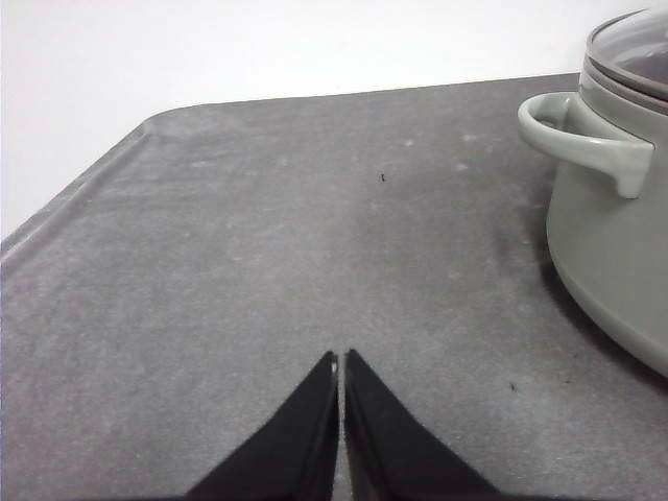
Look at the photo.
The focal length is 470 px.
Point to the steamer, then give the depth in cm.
x=605, y=199, 21.9 centimeters
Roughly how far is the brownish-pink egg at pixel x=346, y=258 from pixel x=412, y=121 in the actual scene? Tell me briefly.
I don't see the brownish-pink egg anywhere in the frame.
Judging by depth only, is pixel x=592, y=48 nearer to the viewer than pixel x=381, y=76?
yes
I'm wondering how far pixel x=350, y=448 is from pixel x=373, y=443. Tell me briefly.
Looks like 2.9 centimeters.
